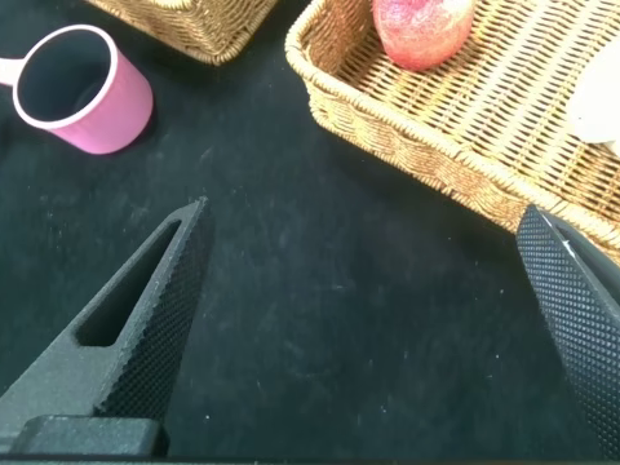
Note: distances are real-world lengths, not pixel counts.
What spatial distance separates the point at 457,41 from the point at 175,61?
0.780 ft

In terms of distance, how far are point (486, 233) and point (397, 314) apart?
3.13 inches

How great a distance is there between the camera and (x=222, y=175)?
13.01 inches

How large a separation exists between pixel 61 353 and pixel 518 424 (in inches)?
9.69

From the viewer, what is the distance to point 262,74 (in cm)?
34.8

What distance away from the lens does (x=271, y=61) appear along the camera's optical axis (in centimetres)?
34.9

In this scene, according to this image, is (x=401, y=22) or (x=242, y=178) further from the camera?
(x=242, y=178)

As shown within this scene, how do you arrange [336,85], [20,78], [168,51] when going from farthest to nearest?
[168,51], [20,78], [336,85]

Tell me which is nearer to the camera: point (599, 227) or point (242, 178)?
point (599, 227)

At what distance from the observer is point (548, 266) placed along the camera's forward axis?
102 mm

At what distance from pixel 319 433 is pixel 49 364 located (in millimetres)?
218

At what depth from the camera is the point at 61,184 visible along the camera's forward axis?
1.192ft

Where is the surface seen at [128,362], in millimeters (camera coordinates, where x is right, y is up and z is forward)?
(-33, -23, 77)

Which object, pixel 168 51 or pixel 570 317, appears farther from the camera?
pixel 168 51

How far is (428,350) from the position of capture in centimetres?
25.9

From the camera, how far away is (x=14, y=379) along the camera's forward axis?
1.056 ft

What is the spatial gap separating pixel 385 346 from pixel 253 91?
22.5 cm

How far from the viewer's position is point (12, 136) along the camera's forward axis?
1.275 feet

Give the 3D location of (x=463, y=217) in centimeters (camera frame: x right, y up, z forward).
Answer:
(10.3, 1.0, 27.6)

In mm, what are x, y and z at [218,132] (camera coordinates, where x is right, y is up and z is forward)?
(-72, 80, 342)

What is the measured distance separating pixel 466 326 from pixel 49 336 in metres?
0.304

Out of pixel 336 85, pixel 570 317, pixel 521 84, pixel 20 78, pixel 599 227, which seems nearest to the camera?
pixel 570 317

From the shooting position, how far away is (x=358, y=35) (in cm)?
31.5
